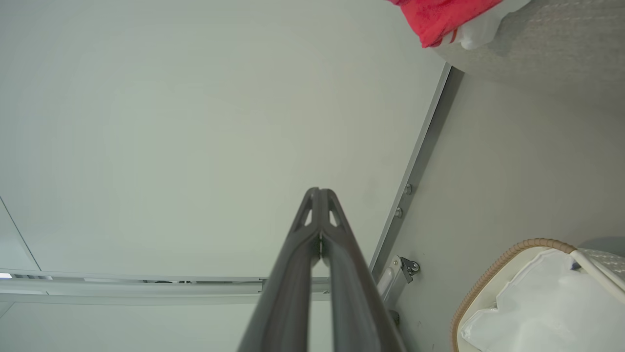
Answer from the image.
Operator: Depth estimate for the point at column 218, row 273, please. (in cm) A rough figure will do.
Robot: 85 centimetres
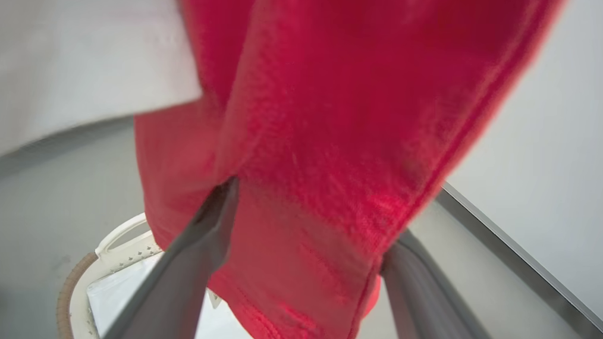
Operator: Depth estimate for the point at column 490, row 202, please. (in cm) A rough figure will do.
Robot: 55 centimetres
